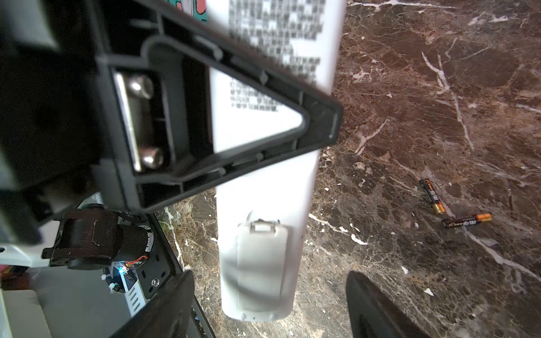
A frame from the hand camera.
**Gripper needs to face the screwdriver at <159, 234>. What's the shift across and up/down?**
I don't see a screwdriver.

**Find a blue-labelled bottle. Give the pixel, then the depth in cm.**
I can't see the blue-labelled bottle here.

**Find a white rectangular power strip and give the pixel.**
This image doesn't seem to have a white rectangular power strip in it.

